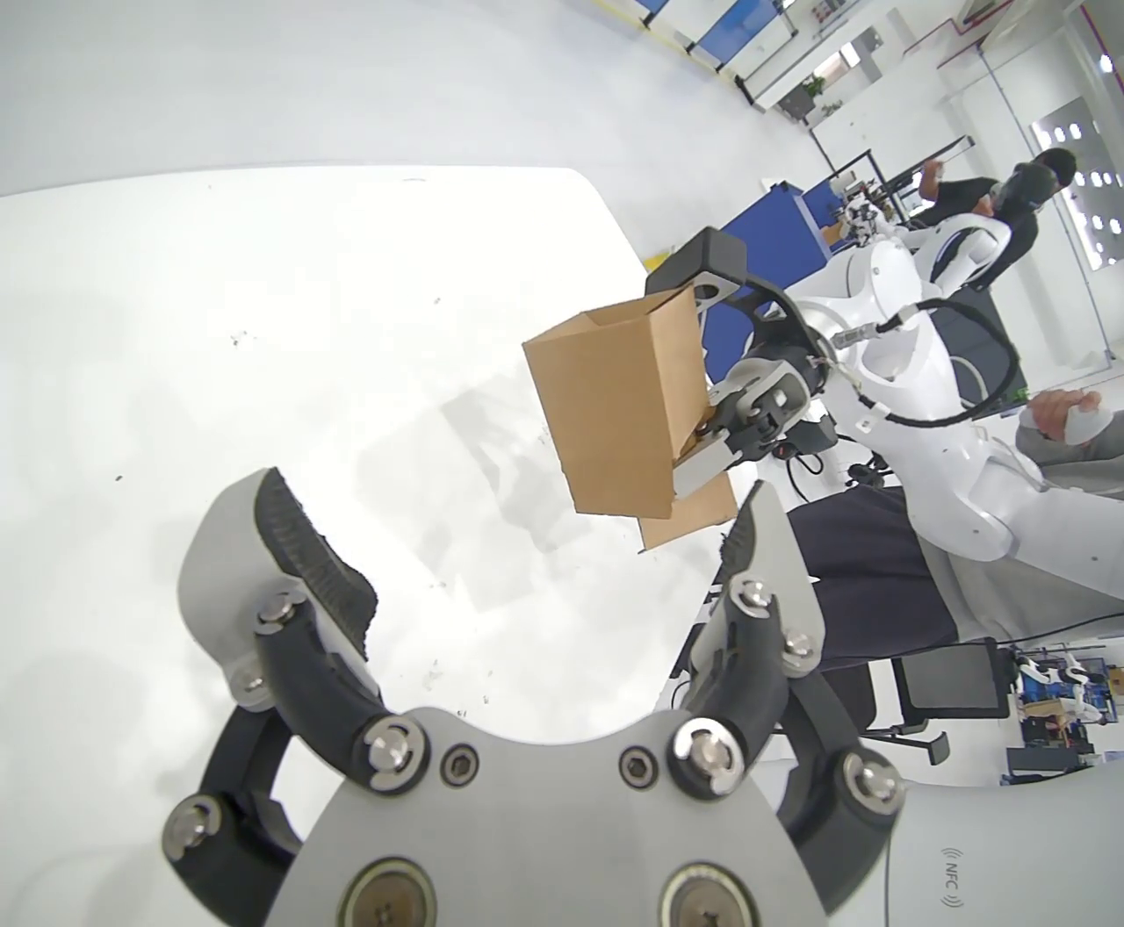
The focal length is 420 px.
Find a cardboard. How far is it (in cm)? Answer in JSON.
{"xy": [618, 377], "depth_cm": 23.3}
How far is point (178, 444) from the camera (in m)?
0.240
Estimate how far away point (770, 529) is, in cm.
10.3
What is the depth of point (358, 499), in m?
0.298
